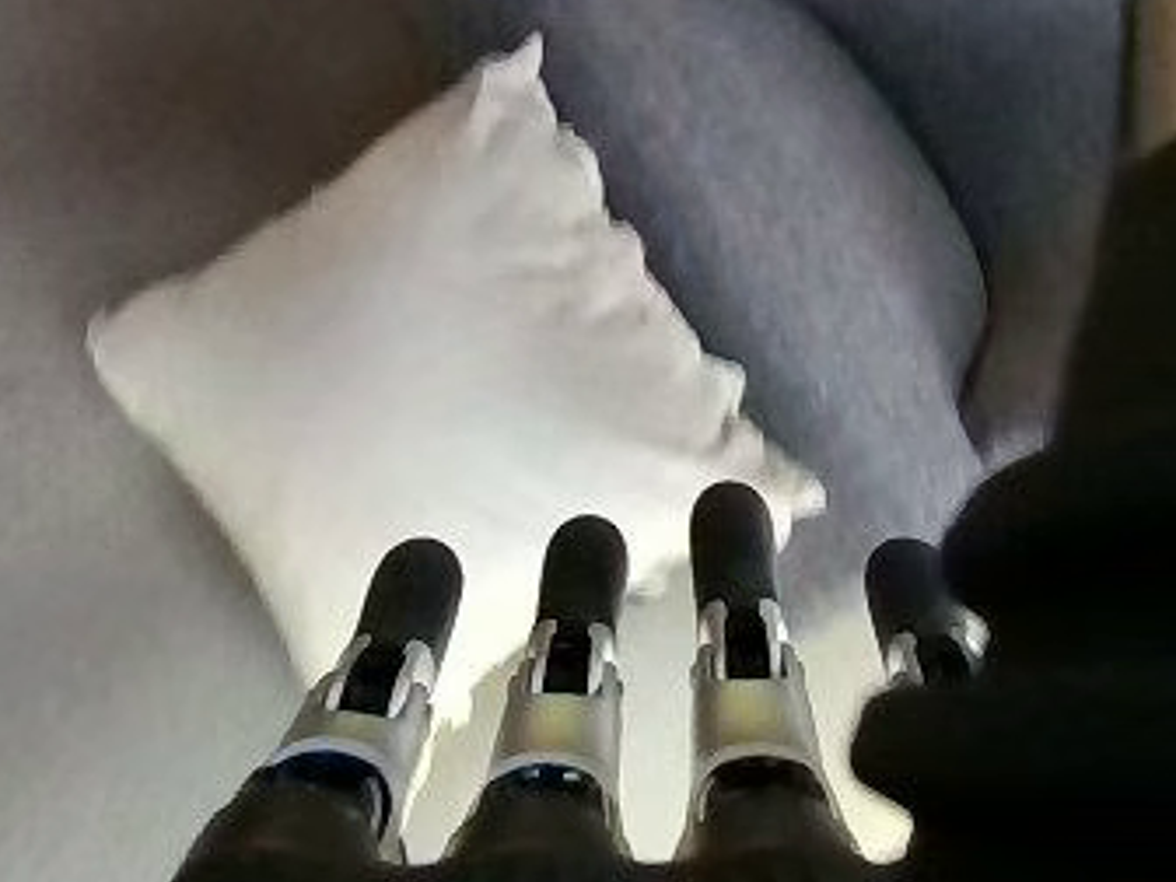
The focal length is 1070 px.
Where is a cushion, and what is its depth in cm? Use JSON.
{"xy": [442, 355], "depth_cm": 70.8}
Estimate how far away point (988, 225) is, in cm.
118.9
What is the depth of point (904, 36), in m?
1.229
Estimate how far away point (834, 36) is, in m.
1.215
